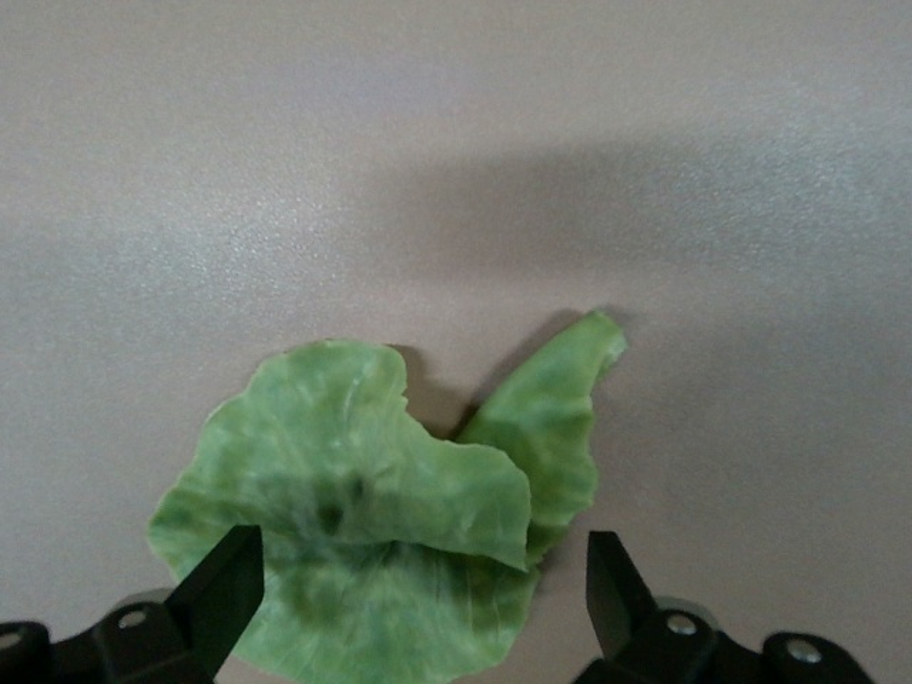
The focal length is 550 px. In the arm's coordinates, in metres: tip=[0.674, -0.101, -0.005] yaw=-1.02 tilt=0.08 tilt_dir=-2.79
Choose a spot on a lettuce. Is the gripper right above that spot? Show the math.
Lettuce: at (369, 527)
Going straight down, the gripper lands at: (425, 556)
Gap right in the picture: about -0.014 m
Gap up in the picture: about 0.017 m
Picture right, in the arm's axes = (cos(yaw), sin(yaw)) = (cos(-1.02), sin(-1.02)) = (0.523, -0.852)
Picture up, in the arm's axes = (-sin(yaw), cos(yaw)) = (0.852, 0.523)
Move = gap right * picture right + gap up * picture up = -0.014 * (0.523, -0.852) + 0.017 * (0.852, 0.523) = (0.007, 0.021) m
New position = tip + move = (0.674, -0.101) + (0.007, 0.021) = (0.681, -0.080) m
Distance to move = sqrt(0.007^2 + 0.021^2) = 0.022 m
Lined up (within 0.02 m)? 0.022 >= 0.02, so no
